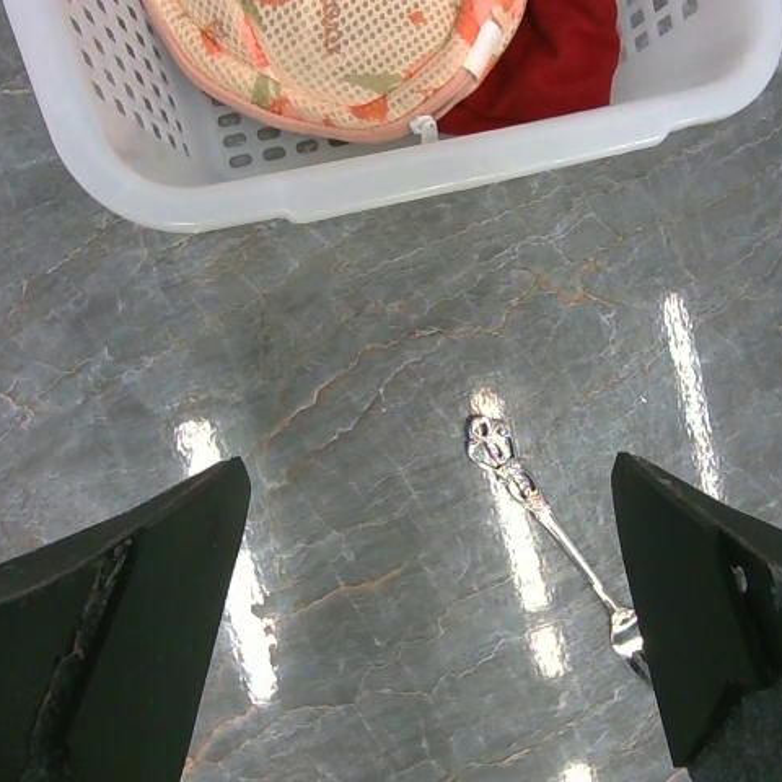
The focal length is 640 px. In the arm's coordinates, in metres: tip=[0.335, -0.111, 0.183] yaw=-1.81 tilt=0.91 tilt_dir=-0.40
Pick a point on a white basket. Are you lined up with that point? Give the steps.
White basket: pixel (160, 153)
Going straight down, the gripper lands at: (363, 435)
Offset right in the picture ≈ -0.083 m
Offset up in the picture ≈ 0.111 m
Picture right, in the arm's axes = (cos(yaw), sin(yaw)) = (cos(-1.81), sin(-1.81)) = (-0.237, -0.972)
Picture up, in the arm's axes = (-sin(yaw), cos(yaw)) = (0.972, -0.237)
Move = offset right * picture right + offset up * picture up = -0.083 * (-0.237, -0.972) + 0.111 * (0.972, -0.237) = (0.128, 0.054) m
New position = tip + move = (0.335, -0.111) + (0.128, 0.054) = (0.463, -0.057) m
Distance to move = sqrt(0.128^2 + 0.054^2) = 0.139 m
Lined up (within 0.02 m)? 0.139 >= 0.02, so no
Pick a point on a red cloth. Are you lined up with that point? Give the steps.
Red cloth: pixel (554, 69)
Going straight down, the gripper lands at: (363, 435)
Offset right in the picture ≈ 0.080 m
Offset up in the picture ≈ 0.163 m
Picture right, in the arm's axes = (cos(yaw), sin(yaw)) = (cos(-1.81), sin(-1.81)) = (-0.237, -0.972)
Picture up, in the arm's axes = (-sin(yaw), cos(yaw)) = (0.972, -0.237)
Move = offset right * picture right + offset up * picture up = 0.080 * (-0.237, -0.972) + 0.163 * (0.972, -0.237) = (0.139, -0.116) m
New position = tip + move = (0.335, -0.111) + (0.139, -0.116) = (0.474, -0.227) m
Distance to move = sqrt(0.139^2 + (-0.116)^2) = 0.181 m
Lined up (within 0.02 m)? 0.181 >= 0.02, so no
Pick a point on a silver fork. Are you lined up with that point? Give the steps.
Silver fork: pixel (489, 439)
Going straight down, the gripper lands at: (363, 435)
Offset right in the picture ≈ 0.065 m
Offset up in the picture ≈ -0.003 m
Picture right, in the arm's axes = (cos(yaw), sin(yaw)) = (cos(-1.81), sin(-1.81)) = (-0.237, -0.972)
Picture up, in the arm's axes = (-sin(yaw), cos(yaw)) = (0.972, -0.237)
Move = offset right * picture right + offset up * picture up = 0.065 * (-0.237, -0.972) + (-0.003) * (0.972, -0.237) = (-0.018, -0.062) m
New position = tip + move = (0.335, -0.111) + (-0.018, -0.062) = (0.317, -0.173) m
Distance to move = sqrt((-0.018)^2 + (-0.062)^2) = 0.065 m
Lined up (within 0.02 m)? 0.065 >= 0.02, so no
